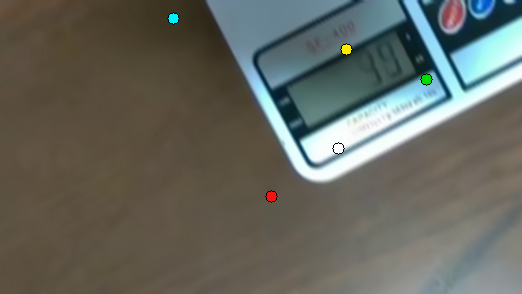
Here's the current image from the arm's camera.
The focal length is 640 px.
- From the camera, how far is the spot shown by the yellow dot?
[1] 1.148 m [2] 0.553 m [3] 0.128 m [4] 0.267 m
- [4]
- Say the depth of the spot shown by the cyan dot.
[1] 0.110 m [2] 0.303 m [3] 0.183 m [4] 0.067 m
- [2]
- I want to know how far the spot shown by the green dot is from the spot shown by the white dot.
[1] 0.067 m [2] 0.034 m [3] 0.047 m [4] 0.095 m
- [3]
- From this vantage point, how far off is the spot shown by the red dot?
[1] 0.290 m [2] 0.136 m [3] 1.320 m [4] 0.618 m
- [1]
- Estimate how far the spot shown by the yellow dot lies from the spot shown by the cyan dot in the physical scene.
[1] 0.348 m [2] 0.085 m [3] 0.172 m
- [2]
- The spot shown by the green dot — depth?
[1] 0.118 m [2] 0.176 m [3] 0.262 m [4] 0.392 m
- [3]
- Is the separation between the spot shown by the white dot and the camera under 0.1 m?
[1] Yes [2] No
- [2]
